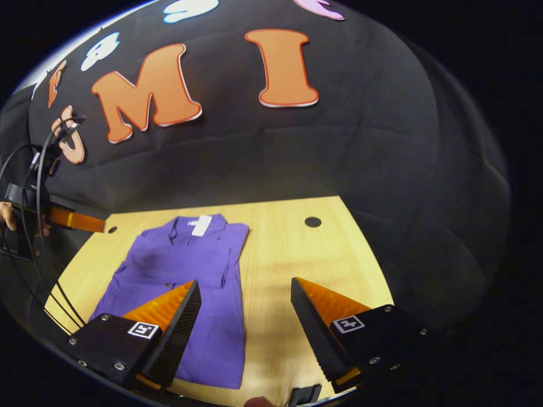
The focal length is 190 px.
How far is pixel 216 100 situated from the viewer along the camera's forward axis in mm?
379

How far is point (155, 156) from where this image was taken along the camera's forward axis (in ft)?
1.54

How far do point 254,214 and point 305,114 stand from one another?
39.9 centimetres

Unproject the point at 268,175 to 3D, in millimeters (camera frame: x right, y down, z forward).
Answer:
(-7, -102, 580)

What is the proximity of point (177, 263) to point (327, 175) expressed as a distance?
21.83 inches

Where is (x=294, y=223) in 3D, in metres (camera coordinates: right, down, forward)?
(0.073, 0.070, 0.562)

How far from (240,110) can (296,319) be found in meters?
0.56

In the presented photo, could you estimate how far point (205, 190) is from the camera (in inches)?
23.88

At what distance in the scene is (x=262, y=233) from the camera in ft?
1.73

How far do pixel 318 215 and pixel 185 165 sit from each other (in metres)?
0.47

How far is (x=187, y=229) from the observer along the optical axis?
552 millimetres

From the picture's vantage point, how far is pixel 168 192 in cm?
59.2

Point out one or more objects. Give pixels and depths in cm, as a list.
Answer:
- garment (190, 261): 41.4 cm
- table (306, 254): 44.2 cm

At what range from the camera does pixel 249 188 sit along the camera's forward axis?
2.016 ft

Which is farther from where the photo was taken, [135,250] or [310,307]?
[135,250]

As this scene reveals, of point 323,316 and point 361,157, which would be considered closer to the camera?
point 323,316

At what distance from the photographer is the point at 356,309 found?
8.7 centimetres
